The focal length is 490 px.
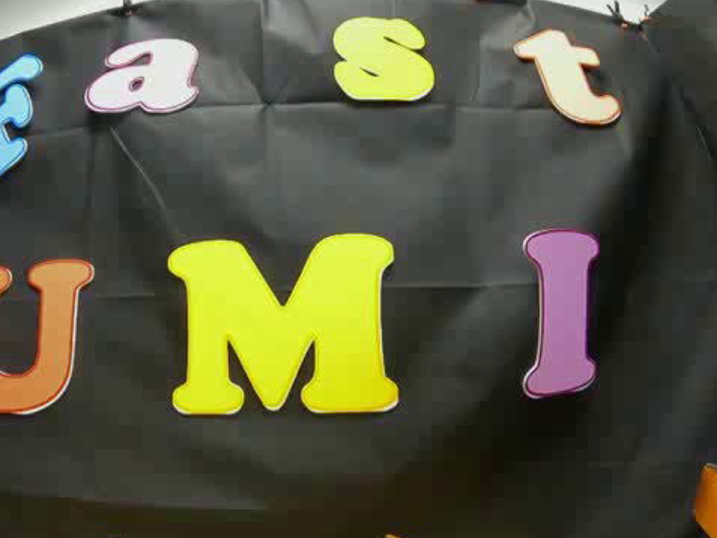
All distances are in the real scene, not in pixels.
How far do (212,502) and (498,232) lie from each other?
65.0 cm

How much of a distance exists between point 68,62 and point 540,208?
0.938 metres

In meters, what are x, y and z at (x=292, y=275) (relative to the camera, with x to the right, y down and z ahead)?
(-0.095, 0.010, 0.692)

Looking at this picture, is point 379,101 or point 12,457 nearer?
point 12,457

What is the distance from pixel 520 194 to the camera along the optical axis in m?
0.791

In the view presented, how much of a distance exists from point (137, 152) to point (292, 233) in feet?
1.006

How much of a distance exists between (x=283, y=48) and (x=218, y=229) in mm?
420

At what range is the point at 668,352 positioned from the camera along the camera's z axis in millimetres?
702

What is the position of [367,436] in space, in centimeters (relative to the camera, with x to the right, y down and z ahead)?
(2.0, 27.3, 65.9)

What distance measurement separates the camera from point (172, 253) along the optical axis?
677 mm

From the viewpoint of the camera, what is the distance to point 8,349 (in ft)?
1.971

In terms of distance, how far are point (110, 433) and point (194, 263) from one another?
31.6 centimetres

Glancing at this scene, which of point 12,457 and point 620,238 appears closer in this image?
point 12,457

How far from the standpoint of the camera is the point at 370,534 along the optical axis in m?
0.630

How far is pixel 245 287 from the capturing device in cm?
67.8

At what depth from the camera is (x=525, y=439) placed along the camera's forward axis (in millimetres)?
699

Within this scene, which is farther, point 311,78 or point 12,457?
point 311,78

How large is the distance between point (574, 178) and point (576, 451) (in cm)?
53.3

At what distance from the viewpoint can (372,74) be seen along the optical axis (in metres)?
0.806

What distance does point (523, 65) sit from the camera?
87.5 cm

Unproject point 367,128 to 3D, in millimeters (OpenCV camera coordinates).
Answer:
(24, -266, 774)
